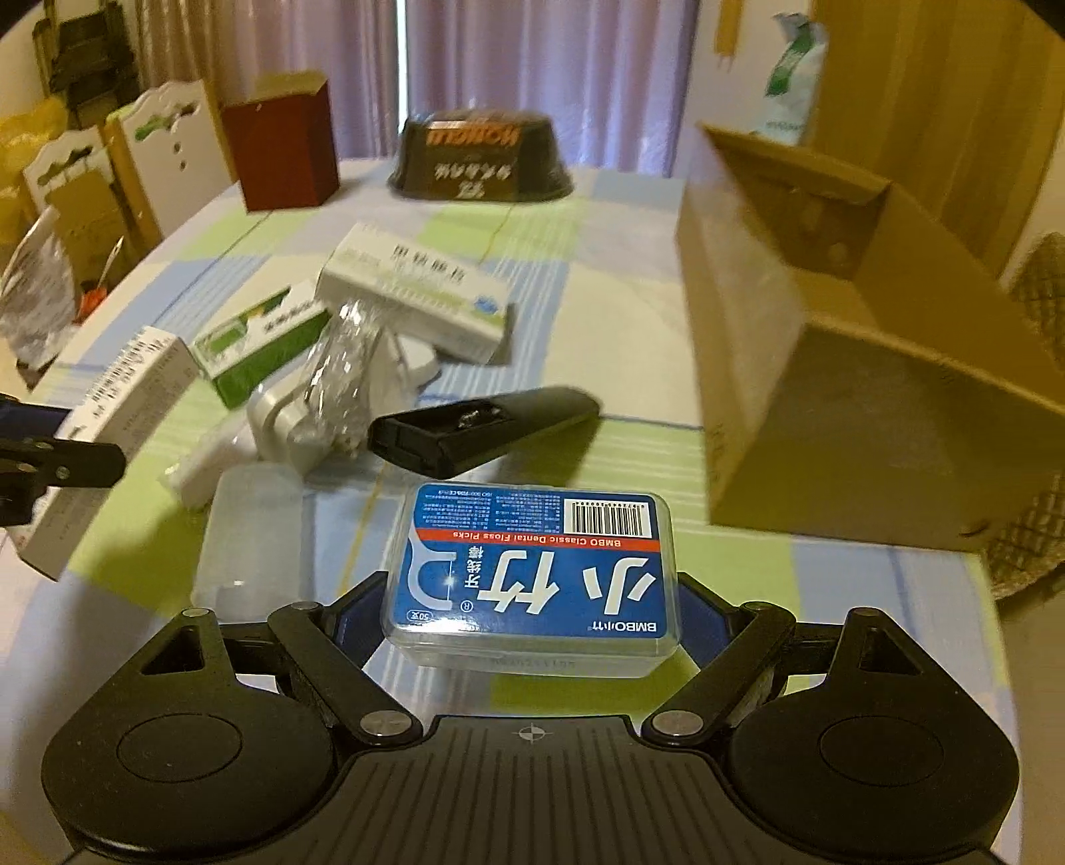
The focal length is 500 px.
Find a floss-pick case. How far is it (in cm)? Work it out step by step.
Location: (533, 573)
Edges: (390, 572), (678, 588)
Size in pixels = sqrt((678 - 390)**2 + (588 - 572)**2) = 288 px
Actual size ~ 7.3 cm
Depth = focal length * actual size / size in pixels = 500 * 7.3 / 288 = 12.7 cm
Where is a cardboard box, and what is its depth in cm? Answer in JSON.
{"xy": [833, 373], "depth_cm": 15.9}
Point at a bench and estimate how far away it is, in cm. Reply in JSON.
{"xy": [586, 280], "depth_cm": 38.2}
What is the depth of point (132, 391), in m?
0.160
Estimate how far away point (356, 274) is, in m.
0.265
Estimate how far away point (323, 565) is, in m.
0.219
